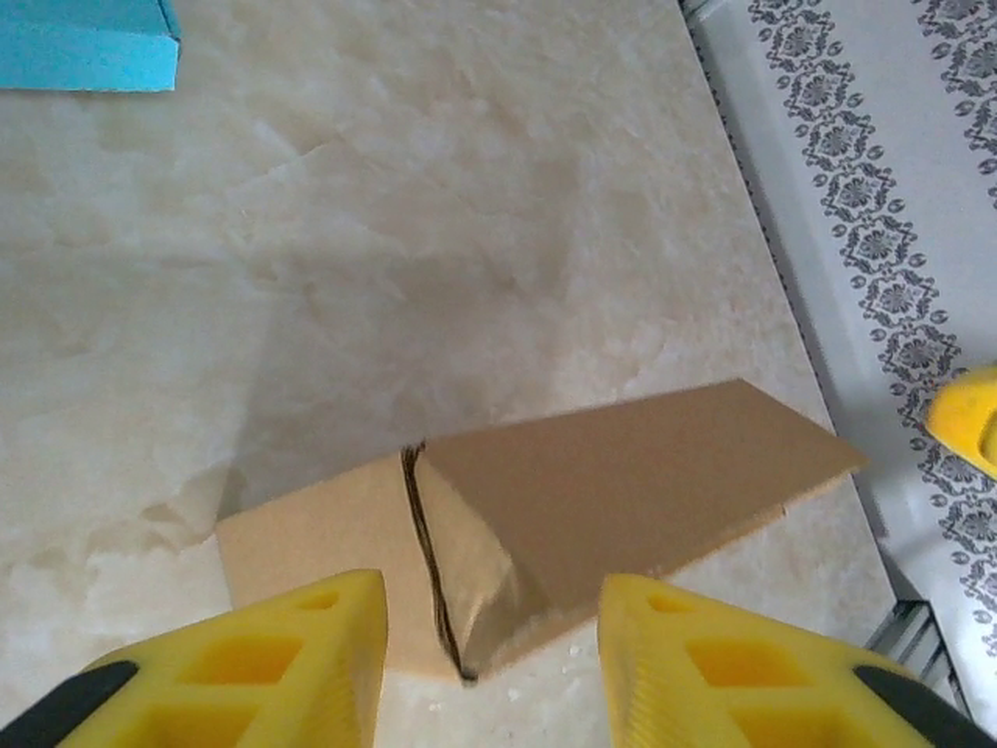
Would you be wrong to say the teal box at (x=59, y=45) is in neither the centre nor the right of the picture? no
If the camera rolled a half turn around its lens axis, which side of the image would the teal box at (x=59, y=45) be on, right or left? right
